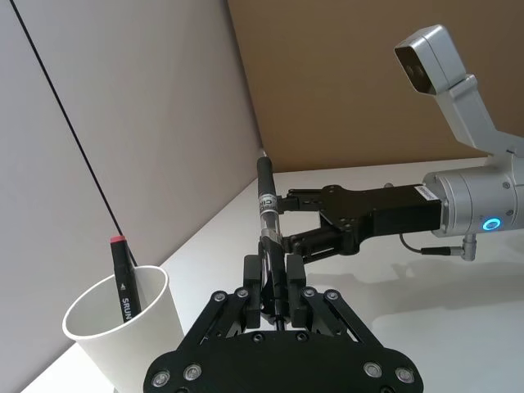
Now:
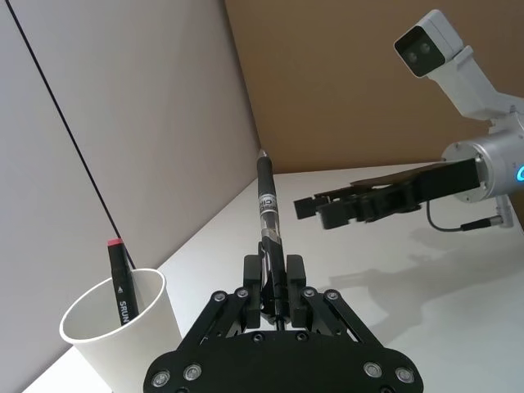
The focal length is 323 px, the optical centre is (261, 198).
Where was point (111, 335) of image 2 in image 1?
[114, 332]
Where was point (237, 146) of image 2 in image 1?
[239, 145]
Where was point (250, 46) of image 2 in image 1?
[252, 44]
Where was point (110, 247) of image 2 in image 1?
[112, 244]
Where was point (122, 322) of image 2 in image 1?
[124, 319]
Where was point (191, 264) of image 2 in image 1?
[192, 262]
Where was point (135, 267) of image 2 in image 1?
[137, 264]
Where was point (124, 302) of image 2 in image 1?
[126, 299]
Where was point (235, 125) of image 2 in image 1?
[237, 124]
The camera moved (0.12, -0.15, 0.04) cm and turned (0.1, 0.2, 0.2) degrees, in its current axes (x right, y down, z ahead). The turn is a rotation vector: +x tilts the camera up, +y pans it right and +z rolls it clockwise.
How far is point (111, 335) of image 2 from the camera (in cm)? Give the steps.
In image 1: (114, 332)
Lens distortion: small
With the camera's turn undone = (114, 332) rotated by (-0.1, -0.2, -0.2) degrees = (113, 333)
Shift in x = 113 - 111 = 2 px, too small to triangulate
Depth by eye: about 23.5 cm
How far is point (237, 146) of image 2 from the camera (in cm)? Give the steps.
In image 1: (239, 145)
Lens distortion: small
With the camera's turn undone = (239, 145) rotated by (-0.1, -0.2, -0.2) degrees = (238, 146)
Shift in x = 238 - 237 = 1 px, too small to triangulate
Depth by eye: about 77.7 cm
